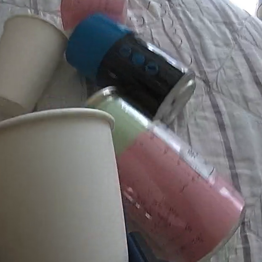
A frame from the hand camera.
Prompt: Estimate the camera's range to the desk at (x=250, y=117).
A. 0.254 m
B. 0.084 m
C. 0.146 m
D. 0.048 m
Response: A

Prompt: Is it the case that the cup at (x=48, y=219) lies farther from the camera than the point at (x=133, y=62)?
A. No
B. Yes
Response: A

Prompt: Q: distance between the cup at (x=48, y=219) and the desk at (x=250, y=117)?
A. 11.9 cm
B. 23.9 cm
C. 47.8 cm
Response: B

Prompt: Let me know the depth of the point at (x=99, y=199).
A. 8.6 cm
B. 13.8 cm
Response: A

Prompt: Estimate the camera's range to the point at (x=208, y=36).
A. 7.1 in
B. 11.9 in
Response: B

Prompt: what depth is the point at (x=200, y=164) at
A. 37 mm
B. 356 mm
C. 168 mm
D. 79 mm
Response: C

